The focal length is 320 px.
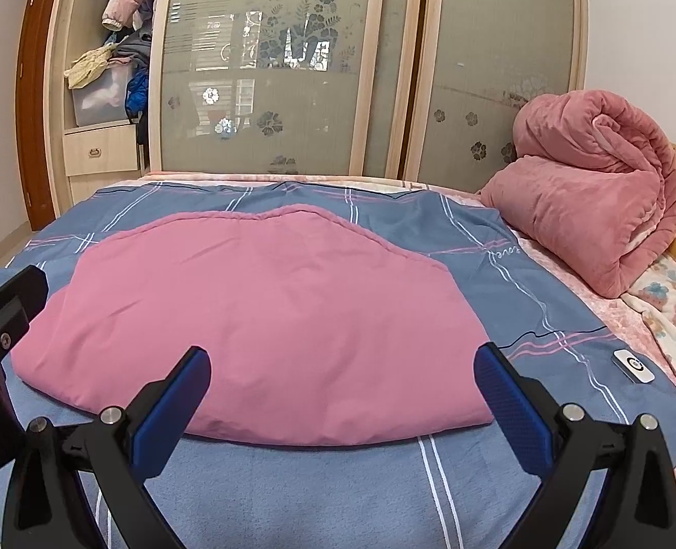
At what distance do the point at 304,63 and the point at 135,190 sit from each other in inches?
27.41

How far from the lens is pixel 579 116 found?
569mm

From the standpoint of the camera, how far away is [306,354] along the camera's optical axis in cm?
27.4

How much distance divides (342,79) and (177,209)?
2.313 ft

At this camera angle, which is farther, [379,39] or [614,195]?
[379,39]

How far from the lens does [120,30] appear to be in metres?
0.896

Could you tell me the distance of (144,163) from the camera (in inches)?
42.06

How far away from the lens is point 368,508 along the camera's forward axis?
0.217 meters

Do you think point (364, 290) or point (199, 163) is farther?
point (199, 163)

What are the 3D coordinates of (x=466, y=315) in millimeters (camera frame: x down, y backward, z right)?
(54, -377, 162)

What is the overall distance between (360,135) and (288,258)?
0.851 meters

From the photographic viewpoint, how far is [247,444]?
10.25 inches

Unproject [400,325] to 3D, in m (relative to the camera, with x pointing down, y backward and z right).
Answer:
(0.055, -0.331, 0.066)

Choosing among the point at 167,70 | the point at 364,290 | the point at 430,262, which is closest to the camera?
the point at 364,290

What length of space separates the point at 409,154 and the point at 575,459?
3.945 feet

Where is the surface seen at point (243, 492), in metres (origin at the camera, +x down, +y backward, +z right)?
(0.188, -0.217, -0.081)

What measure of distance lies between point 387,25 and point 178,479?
4.230 ft

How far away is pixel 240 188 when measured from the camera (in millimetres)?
897

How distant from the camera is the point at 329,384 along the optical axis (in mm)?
268

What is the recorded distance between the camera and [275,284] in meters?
0.326

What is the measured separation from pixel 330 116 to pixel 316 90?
0.109 metres

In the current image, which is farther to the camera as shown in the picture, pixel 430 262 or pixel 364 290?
pixel 430 262

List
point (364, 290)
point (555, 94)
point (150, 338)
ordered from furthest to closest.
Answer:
point (555, 94) > point (364, 290) > point (150, 338)
